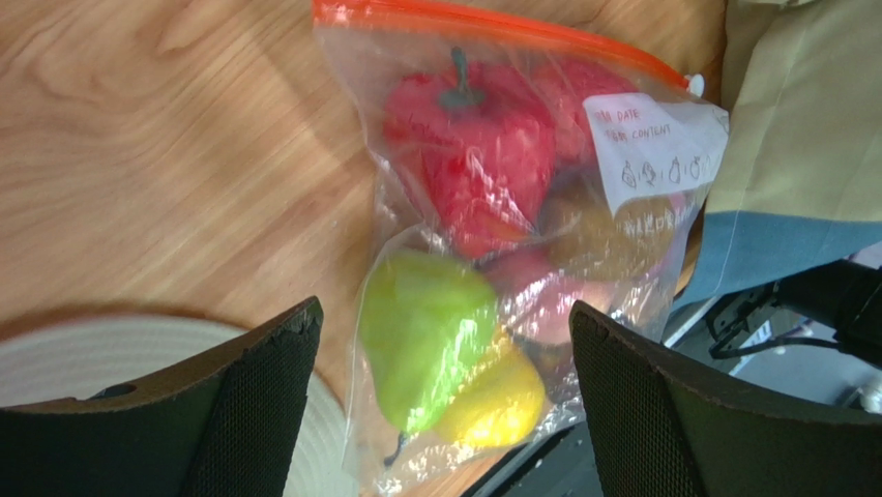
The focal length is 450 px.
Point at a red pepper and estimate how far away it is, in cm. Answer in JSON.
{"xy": [470, 123], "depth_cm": 18.4}
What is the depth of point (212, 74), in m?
0.19
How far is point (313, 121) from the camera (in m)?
0.22
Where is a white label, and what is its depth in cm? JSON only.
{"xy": [659, 140], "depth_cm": 21.6}
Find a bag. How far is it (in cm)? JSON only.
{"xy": [547, 142], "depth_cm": 19.3}
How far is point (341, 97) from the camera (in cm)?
21.7
